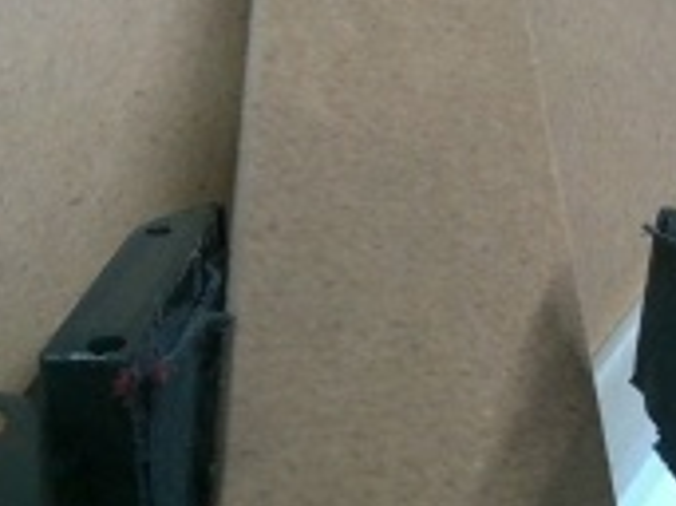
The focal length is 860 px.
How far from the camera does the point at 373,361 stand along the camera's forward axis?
89 millimetres

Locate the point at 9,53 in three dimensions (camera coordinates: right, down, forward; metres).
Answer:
(-0.046, -0.028, 0.122)

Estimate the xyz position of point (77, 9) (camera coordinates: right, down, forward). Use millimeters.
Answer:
(-38, -36, 127)

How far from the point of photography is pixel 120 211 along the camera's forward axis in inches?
5.13

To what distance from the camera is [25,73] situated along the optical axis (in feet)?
0.405

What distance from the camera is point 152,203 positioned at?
133 mm

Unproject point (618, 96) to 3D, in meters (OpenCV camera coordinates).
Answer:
(0.059, -0.033, 0.178)

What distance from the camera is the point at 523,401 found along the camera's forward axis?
0.297 ft

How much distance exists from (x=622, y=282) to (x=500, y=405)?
9.7 cm

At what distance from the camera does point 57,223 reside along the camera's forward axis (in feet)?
0.411

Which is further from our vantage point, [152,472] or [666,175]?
[666,175]

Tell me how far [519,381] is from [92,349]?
45mm

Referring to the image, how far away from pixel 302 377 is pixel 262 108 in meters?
0.032

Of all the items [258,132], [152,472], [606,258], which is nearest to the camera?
[152,472]

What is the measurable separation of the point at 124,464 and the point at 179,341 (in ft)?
0.041

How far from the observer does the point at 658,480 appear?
176mm

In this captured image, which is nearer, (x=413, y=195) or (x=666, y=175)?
(x=413, y=195)

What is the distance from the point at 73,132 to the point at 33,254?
0.74 inches

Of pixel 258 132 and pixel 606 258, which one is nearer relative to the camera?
pixel 258 132

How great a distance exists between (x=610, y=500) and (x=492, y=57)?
2.38 inches

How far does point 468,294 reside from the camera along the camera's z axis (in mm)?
95

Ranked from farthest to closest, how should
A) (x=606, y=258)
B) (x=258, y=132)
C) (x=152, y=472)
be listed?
(x=606, y=258) > (x=258, y=132) > (x=152, y=472)

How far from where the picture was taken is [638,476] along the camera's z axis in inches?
6.89
